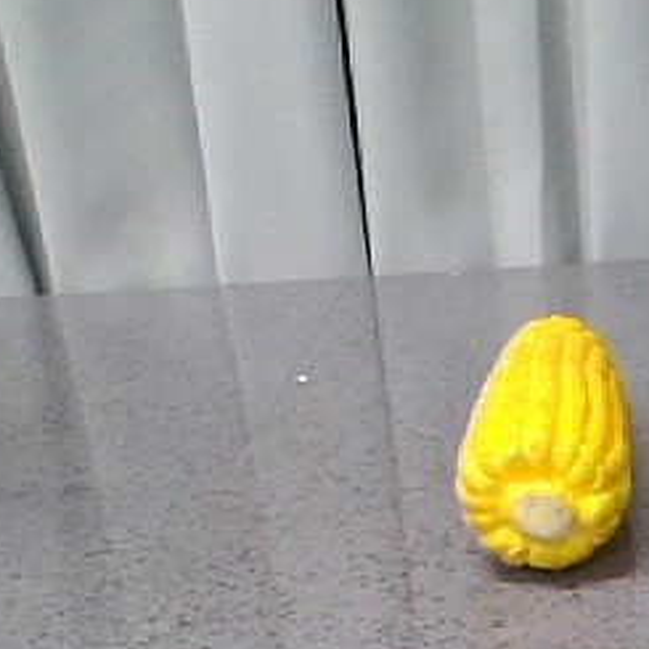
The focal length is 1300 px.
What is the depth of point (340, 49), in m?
0.716
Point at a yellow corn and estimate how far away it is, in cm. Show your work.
Location: (547, 446)
Opposite edges: (464, 442), (629, 442)
Size in the image = 629 − 464 = 165 px
Actual size ≈ 4.8 cm
Depth = focal length × actual size ÷ size in the image = 1300 × 4.8 ÷ 165 = 37.8 cm
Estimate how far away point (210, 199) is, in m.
0.752
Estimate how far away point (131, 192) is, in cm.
75.4
